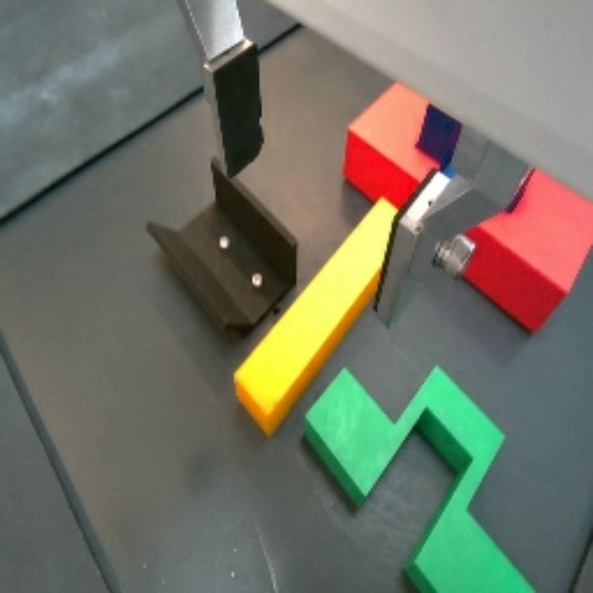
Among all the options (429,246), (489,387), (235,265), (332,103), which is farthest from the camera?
(332,103)

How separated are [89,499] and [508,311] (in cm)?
38.2

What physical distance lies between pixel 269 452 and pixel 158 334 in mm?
134

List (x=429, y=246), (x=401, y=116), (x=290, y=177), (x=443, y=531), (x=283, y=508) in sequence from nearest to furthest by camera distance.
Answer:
(x=429, y=246)
(x=443, y=531)
(x=283, y=508)
(x=401, y=116)
(x=290, y=177)

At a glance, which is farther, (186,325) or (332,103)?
(332,103)

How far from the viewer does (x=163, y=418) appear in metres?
0.302

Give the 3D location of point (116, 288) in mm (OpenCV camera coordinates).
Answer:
(-172, -6, 359)

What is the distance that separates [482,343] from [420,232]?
26.8cm

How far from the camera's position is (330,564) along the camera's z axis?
0.256 metres

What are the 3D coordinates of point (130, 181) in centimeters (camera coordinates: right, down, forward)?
(-18.8, -10.1, 42.5)

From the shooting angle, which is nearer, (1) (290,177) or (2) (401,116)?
(2) (401,116)

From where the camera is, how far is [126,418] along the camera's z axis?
0.991 feet

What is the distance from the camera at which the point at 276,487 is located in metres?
0.278

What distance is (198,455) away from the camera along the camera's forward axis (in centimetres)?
28.9

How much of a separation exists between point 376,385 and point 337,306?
64 mm

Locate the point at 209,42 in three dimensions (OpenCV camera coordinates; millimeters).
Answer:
(-34, -80, 150)

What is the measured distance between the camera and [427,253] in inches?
4.50

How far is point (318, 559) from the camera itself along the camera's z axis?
0.844 feet

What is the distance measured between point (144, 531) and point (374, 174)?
1.065 feet

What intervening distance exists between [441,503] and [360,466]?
6.7 cm

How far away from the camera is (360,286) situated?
0.314 meters

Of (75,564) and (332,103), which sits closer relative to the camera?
(75,564)

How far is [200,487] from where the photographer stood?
27.8 centimetres
